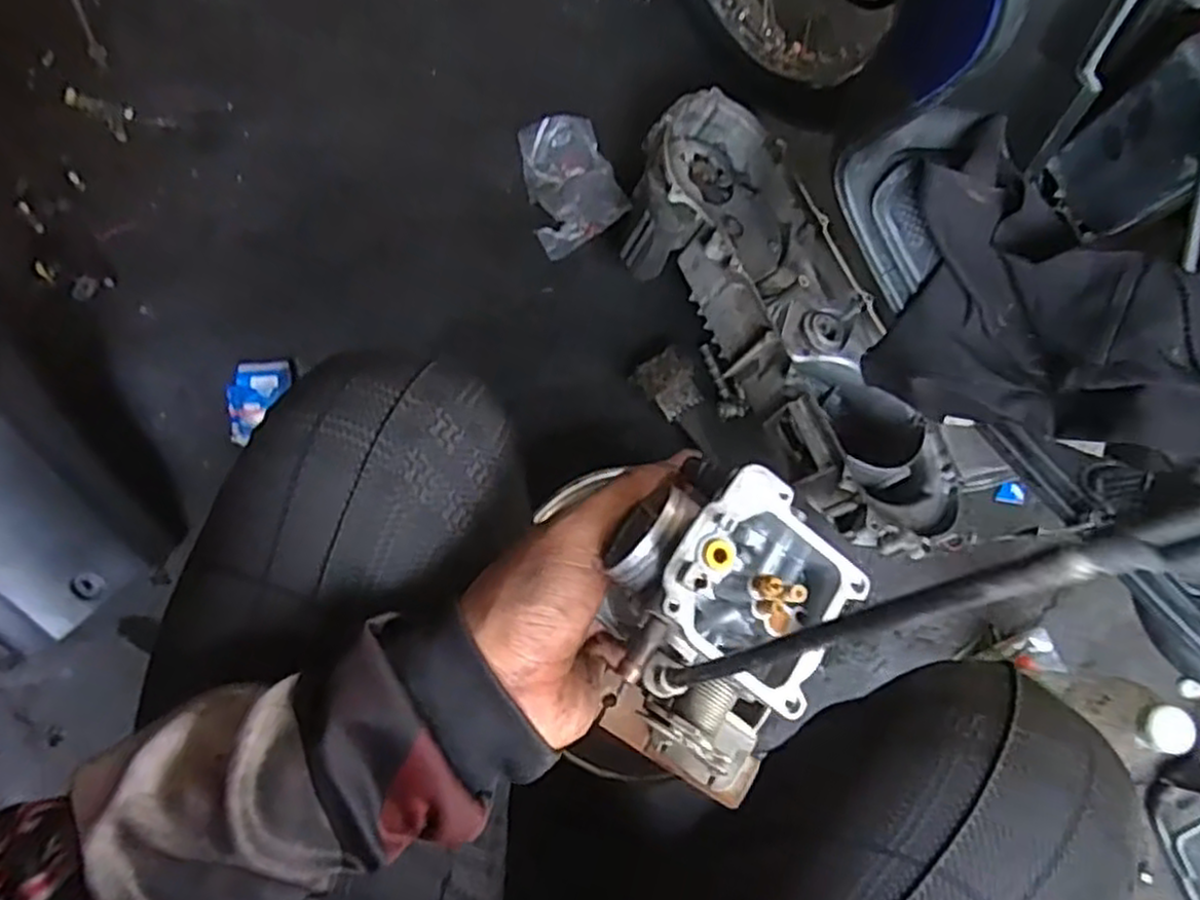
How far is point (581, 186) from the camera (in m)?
0.783
